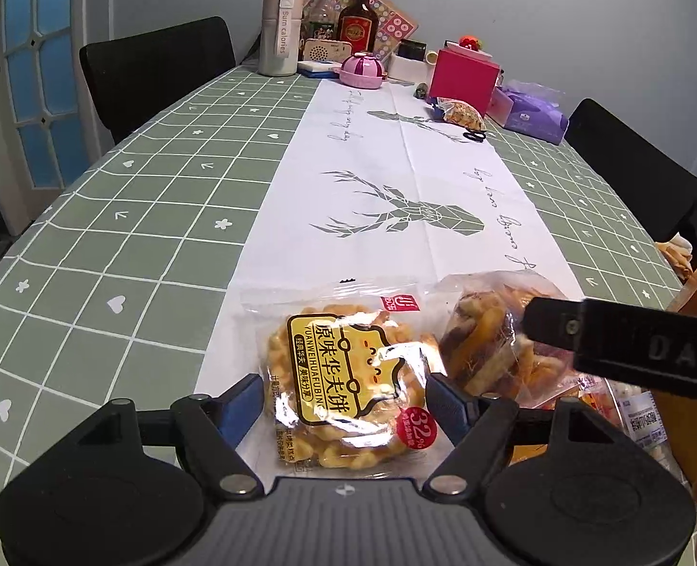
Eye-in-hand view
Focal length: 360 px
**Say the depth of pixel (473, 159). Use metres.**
0.448

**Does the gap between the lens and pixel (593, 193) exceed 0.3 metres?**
yes

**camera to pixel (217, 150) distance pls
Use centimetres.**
36.1

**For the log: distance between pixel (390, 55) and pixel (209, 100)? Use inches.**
19.3

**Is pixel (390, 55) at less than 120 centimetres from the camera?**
yes

